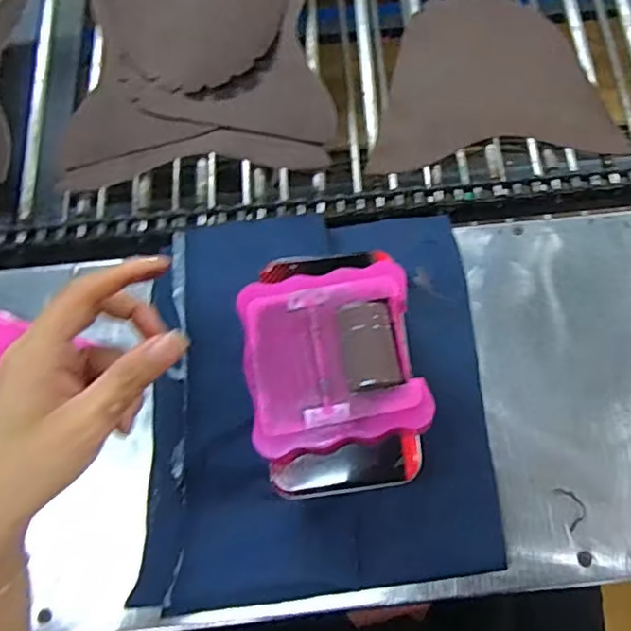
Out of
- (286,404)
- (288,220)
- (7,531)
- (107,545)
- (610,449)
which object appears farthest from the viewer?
(107,545)

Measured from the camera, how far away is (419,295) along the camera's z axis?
0.481 metres

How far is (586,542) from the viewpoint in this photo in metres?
0.417

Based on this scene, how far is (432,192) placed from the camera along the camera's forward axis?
542mm

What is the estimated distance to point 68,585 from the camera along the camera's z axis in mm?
700

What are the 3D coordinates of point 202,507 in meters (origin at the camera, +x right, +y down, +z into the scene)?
(-0.081, 0.144, 0.458)

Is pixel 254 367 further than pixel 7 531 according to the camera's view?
Yes

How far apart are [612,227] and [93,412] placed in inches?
17.27

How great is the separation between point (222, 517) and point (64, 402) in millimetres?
210

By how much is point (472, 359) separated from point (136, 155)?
37.6 cm

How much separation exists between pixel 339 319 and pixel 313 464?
94mm

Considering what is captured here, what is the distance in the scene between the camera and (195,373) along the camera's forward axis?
0.484 m

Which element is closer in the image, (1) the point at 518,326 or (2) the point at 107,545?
(1) the point at 518,326

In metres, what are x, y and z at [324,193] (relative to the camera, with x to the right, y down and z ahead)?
(0.012, -0.120, 0.557)

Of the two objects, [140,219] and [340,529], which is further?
[140,219]

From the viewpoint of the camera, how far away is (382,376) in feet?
1.149

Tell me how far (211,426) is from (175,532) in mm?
79

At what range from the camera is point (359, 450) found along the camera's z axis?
1.224 feet

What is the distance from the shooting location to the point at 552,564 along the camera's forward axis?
41.8 cm

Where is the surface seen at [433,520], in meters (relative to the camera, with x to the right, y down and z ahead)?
(0.092, 0.154, 0.433)

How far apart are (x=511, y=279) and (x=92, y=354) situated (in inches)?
13.09

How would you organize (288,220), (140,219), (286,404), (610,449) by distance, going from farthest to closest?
(140,219), (288,220), (610,449), (286,404)

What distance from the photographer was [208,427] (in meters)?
0.473
